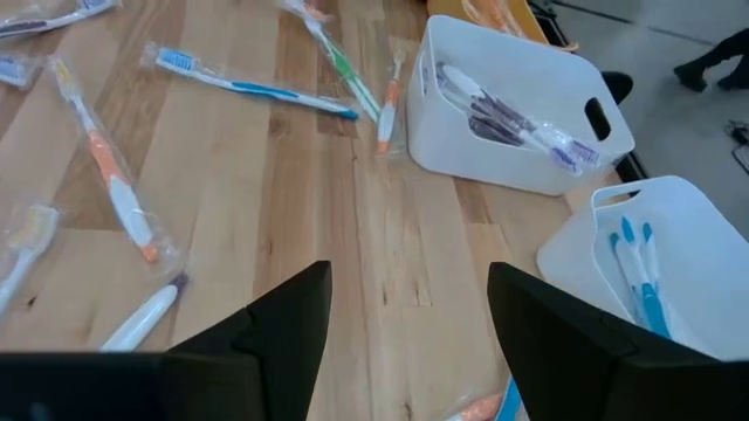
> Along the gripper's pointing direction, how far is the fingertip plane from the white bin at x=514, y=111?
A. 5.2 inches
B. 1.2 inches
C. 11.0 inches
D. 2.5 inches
C
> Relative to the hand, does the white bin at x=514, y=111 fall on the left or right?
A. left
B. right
B
